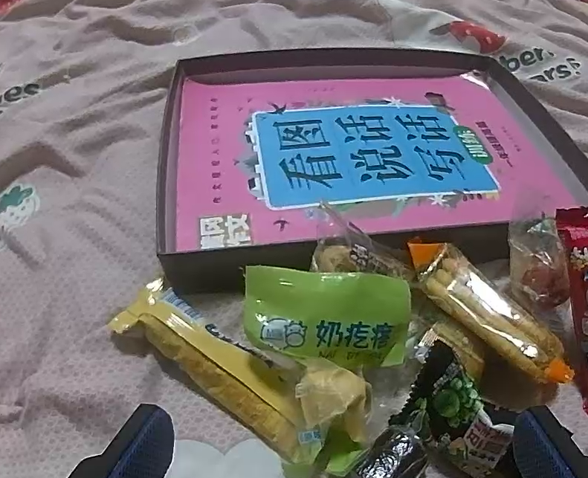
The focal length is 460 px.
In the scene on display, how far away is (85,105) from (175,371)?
0.866 feet

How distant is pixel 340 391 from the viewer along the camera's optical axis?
17.8 centimetres

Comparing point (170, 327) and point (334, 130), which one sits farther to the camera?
point (334, 130)

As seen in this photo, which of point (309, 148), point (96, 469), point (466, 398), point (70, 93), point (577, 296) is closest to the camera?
point (96, 469)

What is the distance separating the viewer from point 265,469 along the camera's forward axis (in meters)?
0.18

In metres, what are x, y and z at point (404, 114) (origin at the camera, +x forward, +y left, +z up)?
(0.369, -0.091, 0.107)

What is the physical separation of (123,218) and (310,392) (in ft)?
0.55

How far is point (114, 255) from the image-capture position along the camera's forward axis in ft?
0.83

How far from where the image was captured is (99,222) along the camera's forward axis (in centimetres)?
27.3

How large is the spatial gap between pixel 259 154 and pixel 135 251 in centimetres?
11.7

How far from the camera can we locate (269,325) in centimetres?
19.0

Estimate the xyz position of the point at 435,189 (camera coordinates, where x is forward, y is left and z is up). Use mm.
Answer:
(305, -97, 35)

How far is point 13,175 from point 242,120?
0.627 feet

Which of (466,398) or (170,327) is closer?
(466,398)

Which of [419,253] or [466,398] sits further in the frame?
[419,253]

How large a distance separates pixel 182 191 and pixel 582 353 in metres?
0.26

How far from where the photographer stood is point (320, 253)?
0.21 m

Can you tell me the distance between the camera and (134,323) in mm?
210

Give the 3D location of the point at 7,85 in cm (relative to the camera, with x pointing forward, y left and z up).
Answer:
(37.9, 29.0, 15.9)

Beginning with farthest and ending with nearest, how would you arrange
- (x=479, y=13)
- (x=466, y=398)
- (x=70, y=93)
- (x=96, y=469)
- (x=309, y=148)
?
(x=479, y=13), (x=70, y=93), (x=309, y=148), (x=466, y=398), (x=96, y=469)

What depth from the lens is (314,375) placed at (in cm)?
18.6

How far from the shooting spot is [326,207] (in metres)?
0.28

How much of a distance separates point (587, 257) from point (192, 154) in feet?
0.86
